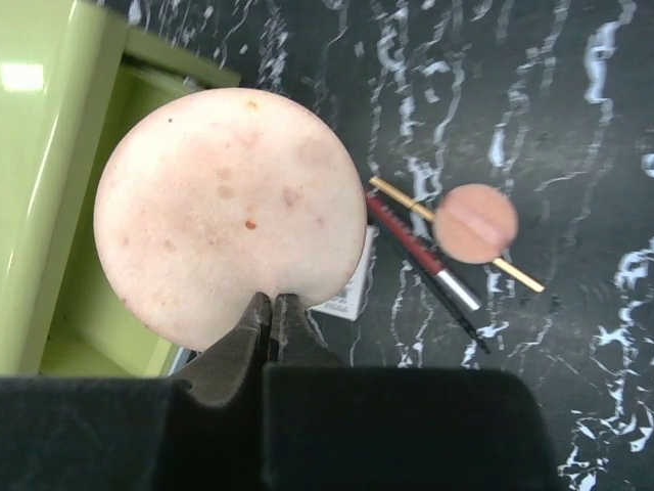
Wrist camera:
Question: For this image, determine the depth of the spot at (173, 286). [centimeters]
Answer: 13.7 centimeters from the camera.

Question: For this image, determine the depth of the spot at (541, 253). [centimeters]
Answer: 34.2 centimeters from the camera.

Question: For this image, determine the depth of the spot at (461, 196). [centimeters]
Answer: 34.0 centimeters from the camera.

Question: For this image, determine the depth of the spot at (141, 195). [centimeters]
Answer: 12.9 centimeters from the camera.

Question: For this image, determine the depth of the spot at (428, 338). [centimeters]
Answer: 37.2 centimeters from the camera.

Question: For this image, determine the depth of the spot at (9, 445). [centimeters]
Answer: 2.9 centimeters from the camera.

